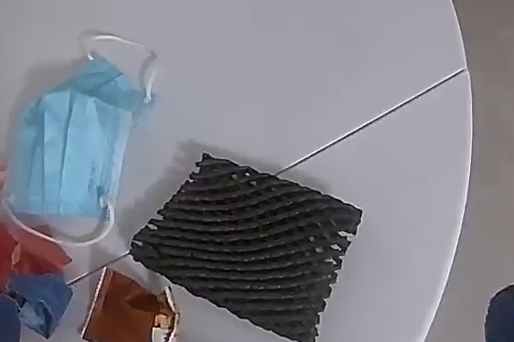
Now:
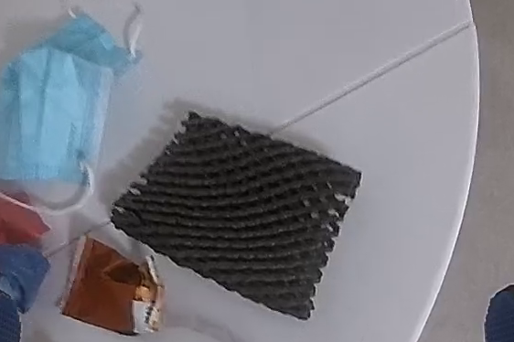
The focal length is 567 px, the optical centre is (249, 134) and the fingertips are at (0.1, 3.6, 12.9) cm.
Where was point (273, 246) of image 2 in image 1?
[282, 278]
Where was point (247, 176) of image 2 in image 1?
[257, 214]
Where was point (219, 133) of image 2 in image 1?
[231, 173]
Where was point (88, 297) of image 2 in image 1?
[108, 324]
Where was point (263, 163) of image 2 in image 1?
[272, 202]
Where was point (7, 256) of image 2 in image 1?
[33, 284]
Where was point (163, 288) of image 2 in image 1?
[179, 316]
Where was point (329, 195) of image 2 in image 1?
[332, 231]
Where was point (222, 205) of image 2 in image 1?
[234, 240]
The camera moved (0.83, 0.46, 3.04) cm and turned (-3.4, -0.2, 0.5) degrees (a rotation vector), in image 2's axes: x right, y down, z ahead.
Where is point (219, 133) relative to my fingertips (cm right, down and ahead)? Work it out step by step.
Match in image 1: (231, 173)
Lens distortion: small
With the camera's turn undone = (231, 173) rotated by (3.4, 0.2, -0.5) degrees = (233, 139)
Disparity in x = 233 - 219 = 14 px
Pixels from centre = 233 - 249 = -16 px
Depth = (focal length × move right - pixels from centre × move ahead) / disparity = (567 × 0.83 - (-16) × 3.04) / 14 = (470.61 - (-48.64)) / 14 = 519.25 / 14 = 37.1 cm
Right of the camera = (x - centre x) × depth / focal length = (219 - 249) × 37.1 / 567 = -2.0 cm
Down from the camera = (y - centre y) × depth / focal length = (133 - 134) × 37.1 / 567 = -0.1 cm
Offset = (right, down, depth) - fingertips = (-2.0, -0.1, 37.1) - (0.1, 3.6, 12.9) = (-2.1, -3.7, 24.2) cm
Between the fingers? no
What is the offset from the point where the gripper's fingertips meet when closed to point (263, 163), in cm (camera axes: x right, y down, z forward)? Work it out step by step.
Match in image 1: (272, 202)
Lens distortion: small
With the camera's turn undone = (272, 202) rotated by (3.4, 0.2, -0.5) degrees = (274, 168)
Disparity in x = 274 - 263 = 11 px
Pixels from centre = 274 - 249 = 25 px
Depth = (focal length × move right - pixels from centre × move ahead) / disparity = (567 × 0.83 - 25 × 3.04) / 11 = (470.61 - 76) / 11 = 394.61 / 11 = 35.9 cm
Right of the camera = (x - centre x) × depth / focal length = (263 - 249) × 35.9 / 567 = 0.9 cm
Down from the camera = (y - centre y) × depth / focal length = (163 - 134) × 35.9 / 567 = 1.8 cm
Offset = (right, down, depth) - fingertips = (0.9, 1.8, 35.9) - (0.1, 3.6, 12.9) = (0.8, -1.8, 23.0) cm
Between the fingers? no
